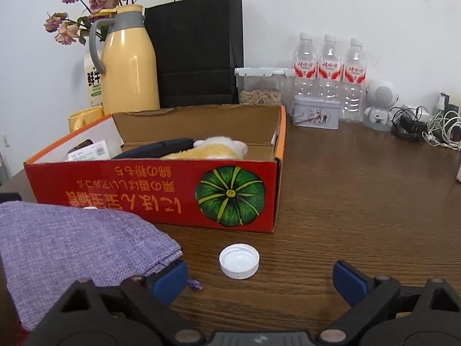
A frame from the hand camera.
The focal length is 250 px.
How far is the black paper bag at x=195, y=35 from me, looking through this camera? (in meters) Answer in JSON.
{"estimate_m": 0.474}

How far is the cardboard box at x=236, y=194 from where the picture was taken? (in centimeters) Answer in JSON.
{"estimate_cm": 20.2}

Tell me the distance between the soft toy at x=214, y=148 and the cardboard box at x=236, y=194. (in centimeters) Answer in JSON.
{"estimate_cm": 6.3}

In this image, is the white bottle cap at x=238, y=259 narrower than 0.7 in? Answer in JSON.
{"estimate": false}

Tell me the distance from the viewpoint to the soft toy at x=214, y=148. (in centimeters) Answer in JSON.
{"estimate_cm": 23.4}

